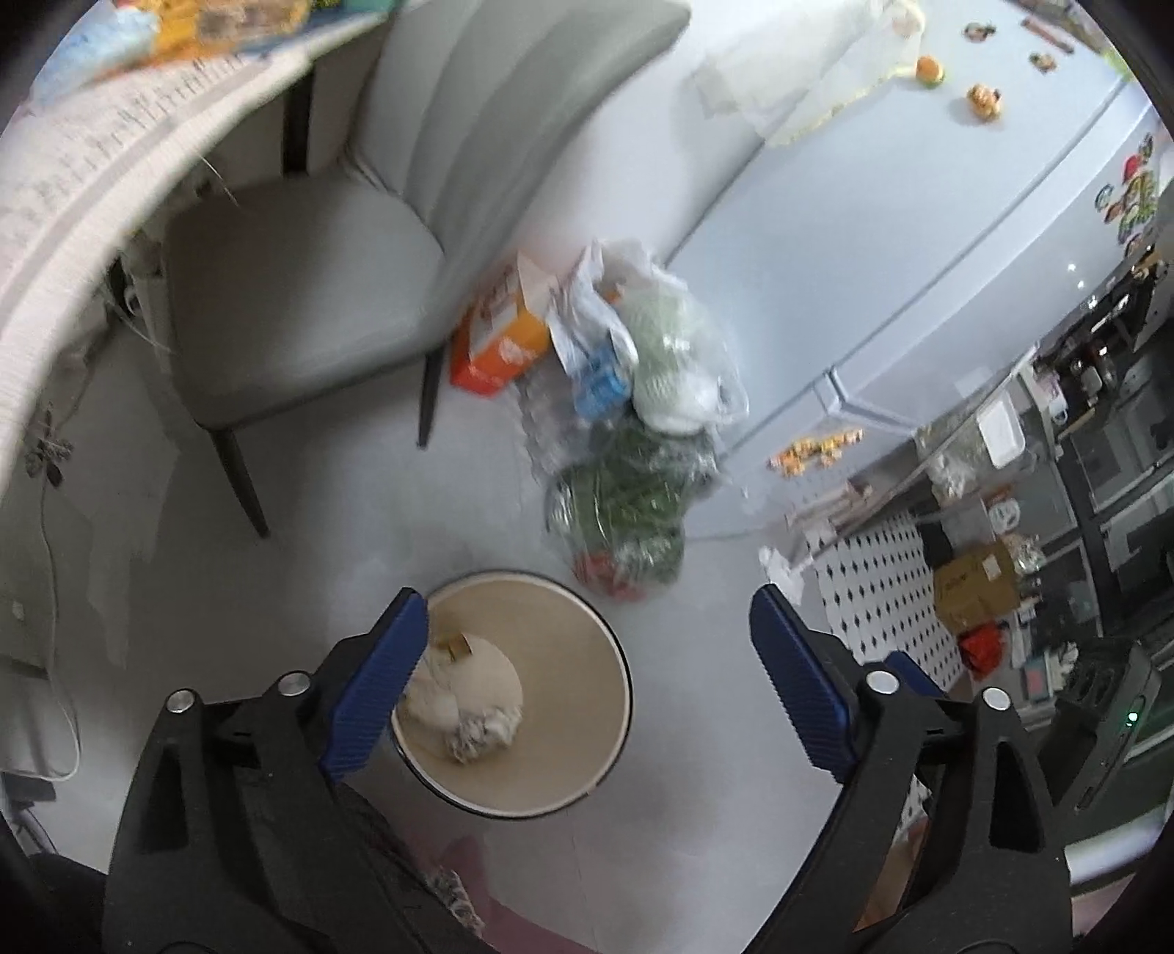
Question: Camera distance of the bagged greens in centimeters? Answer in JSON.
Answer: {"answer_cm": 80.3}

Question: Depth reading at the chair in centimeters? Answer in JSON.
Answer: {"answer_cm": 43.2}

Question: Can you estimate how wide the bagged greens actually is in centimeters? Answer in JSON.
Answer: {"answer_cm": 27.1}

